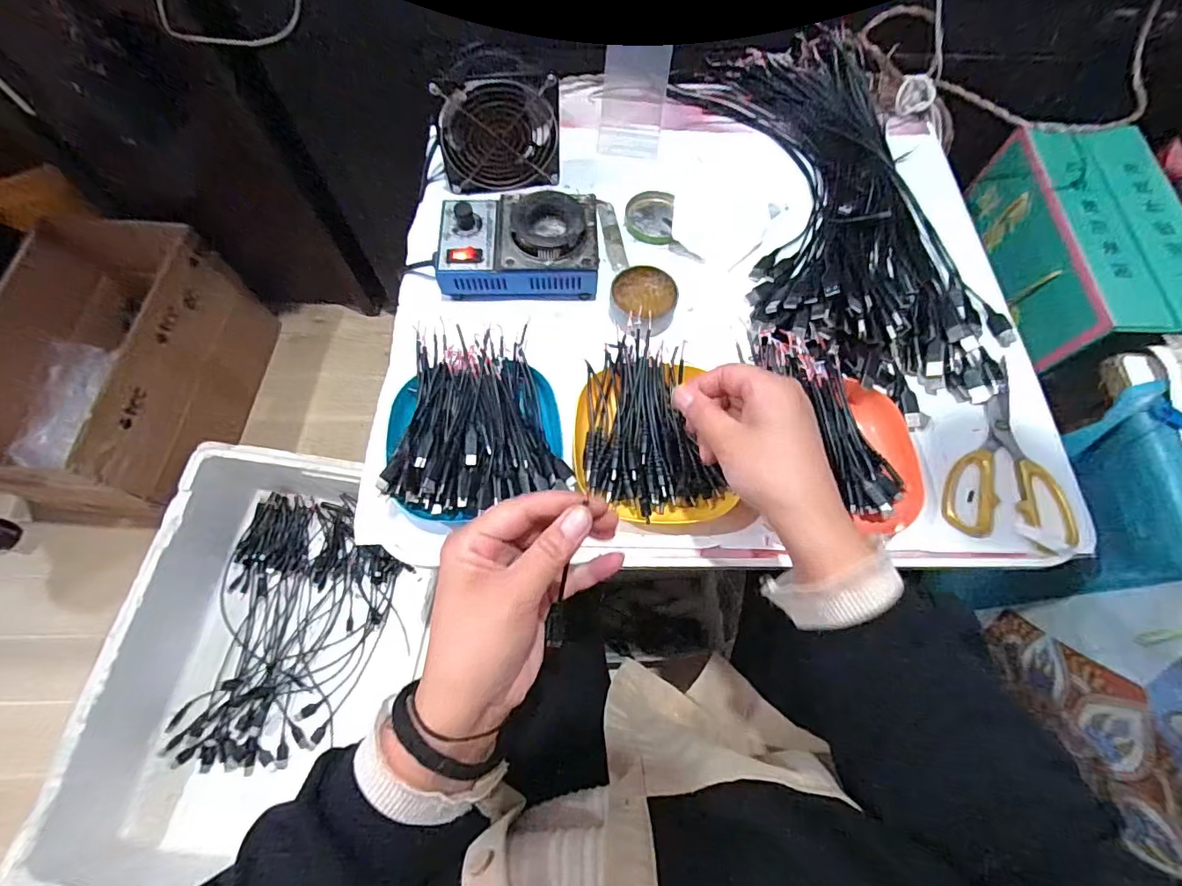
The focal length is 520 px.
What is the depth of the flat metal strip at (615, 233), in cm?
54.3
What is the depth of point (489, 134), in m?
0.50
